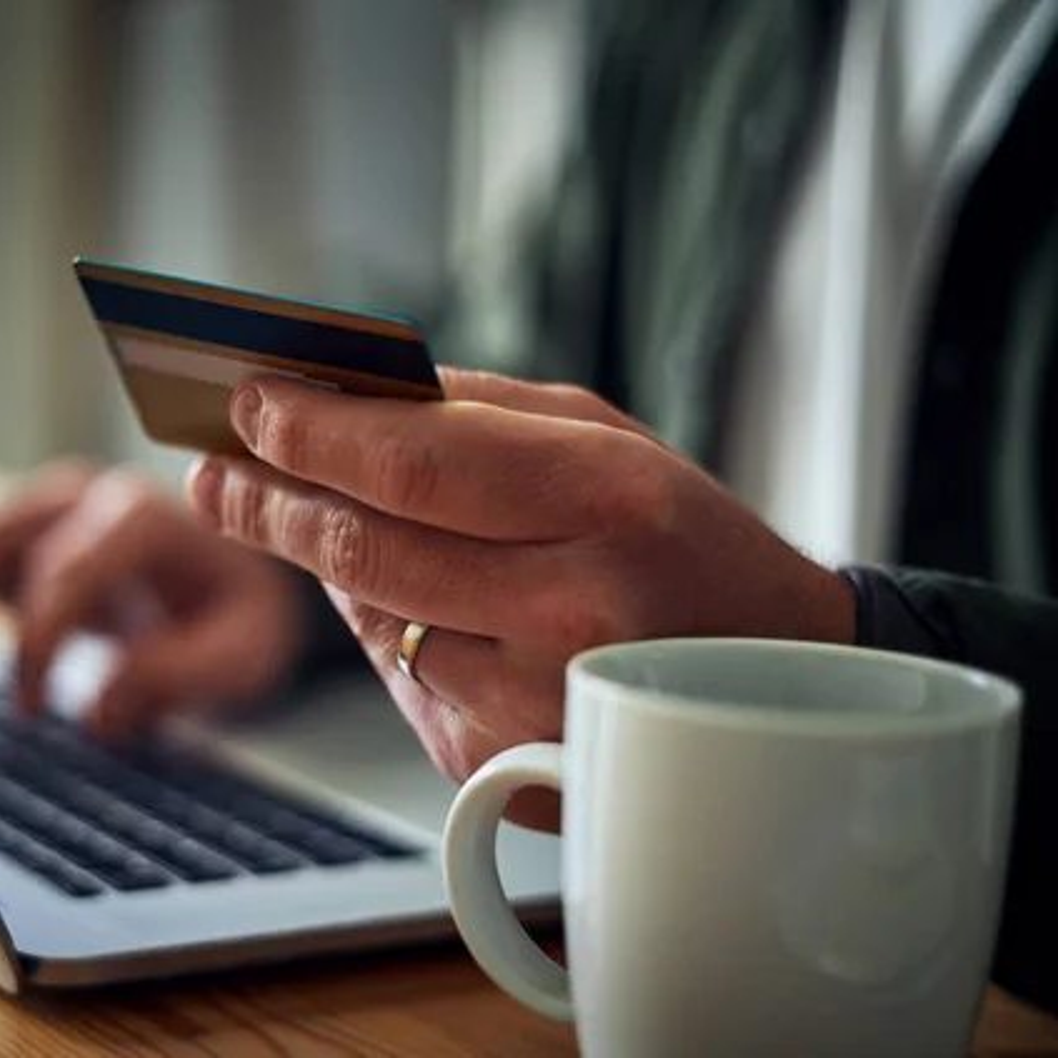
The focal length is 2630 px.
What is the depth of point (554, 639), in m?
0.602
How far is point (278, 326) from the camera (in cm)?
58.0
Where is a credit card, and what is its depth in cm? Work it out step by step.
Pixel: (238, 346)
Edge pixels: (101, 331), (436, 371)
Size in pixels = sqrt((436 - 101)^2 + (371 - 331)^2) = 337 px
Real size: about 7.6 cm
Distance from the camera = focal length * real size / size in pixels = 2630 * 7.6 / 337 = 59.3 cm
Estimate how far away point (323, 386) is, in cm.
60.3
